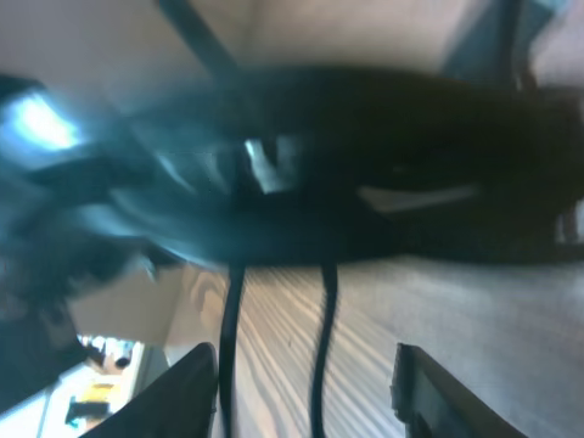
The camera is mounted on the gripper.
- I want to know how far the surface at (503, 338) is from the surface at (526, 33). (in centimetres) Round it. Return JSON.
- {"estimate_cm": 15}
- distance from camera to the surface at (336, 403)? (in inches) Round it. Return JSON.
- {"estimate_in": 11}
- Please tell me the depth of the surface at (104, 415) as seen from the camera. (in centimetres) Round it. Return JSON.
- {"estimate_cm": 223}
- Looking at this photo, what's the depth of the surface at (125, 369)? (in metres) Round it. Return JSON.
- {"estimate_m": 2.07}
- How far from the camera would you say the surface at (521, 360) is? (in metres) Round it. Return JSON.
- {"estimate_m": 0.16}
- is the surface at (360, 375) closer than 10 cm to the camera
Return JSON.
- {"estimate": false}
